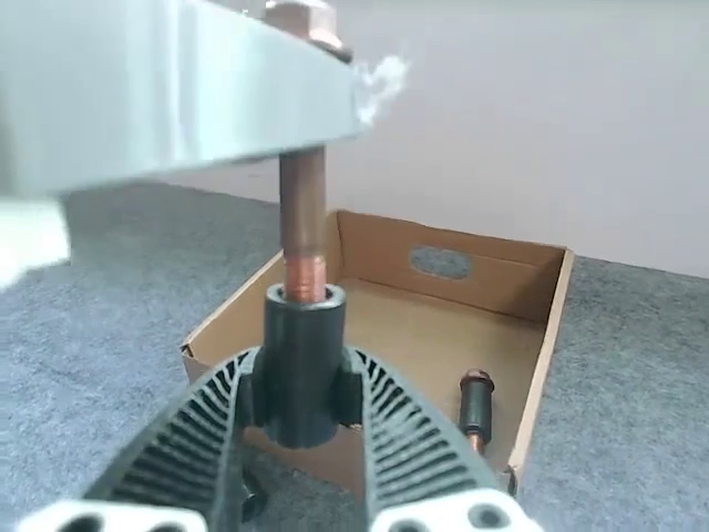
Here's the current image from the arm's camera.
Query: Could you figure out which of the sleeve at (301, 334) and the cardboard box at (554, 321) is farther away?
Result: The cardboard box, it's more distant.
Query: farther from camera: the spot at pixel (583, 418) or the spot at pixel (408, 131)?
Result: My answer is the spot at pixel (408, 131).
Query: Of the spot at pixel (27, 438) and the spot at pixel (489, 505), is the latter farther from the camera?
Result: No
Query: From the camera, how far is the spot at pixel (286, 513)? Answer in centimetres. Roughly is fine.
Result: Around 27cm.
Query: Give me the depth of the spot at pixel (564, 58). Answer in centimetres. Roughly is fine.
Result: It's 37cm away.
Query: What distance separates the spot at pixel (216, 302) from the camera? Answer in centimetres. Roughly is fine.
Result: Estimated at 45cm.
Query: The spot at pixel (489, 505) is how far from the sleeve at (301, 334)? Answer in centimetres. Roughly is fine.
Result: roughly 5cm
